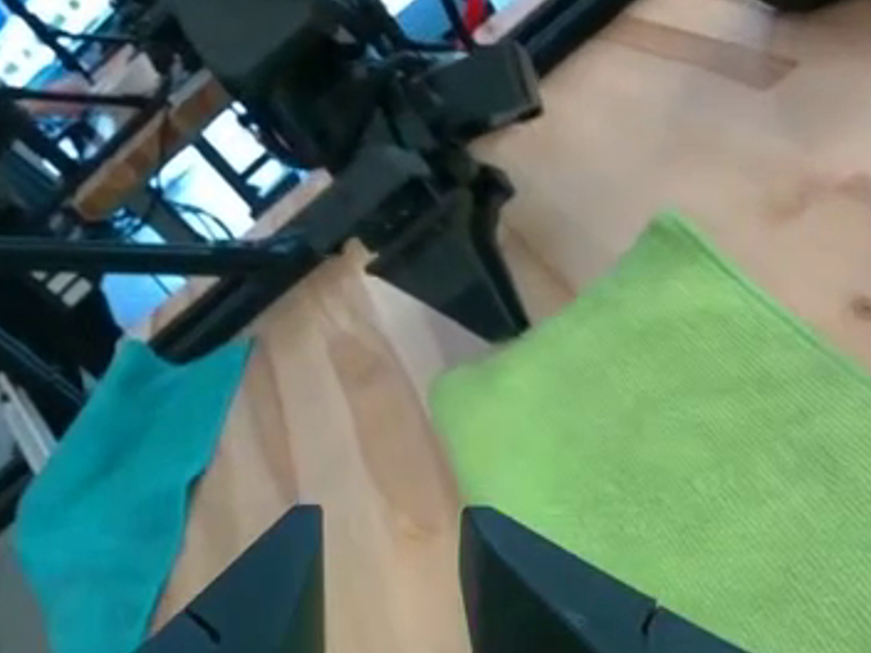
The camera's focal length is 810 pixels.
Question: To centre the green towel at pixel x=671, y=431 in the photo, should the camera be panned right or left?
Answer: right

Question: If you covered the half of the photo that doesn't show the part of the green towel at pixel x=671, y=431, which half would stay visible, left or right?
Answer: right

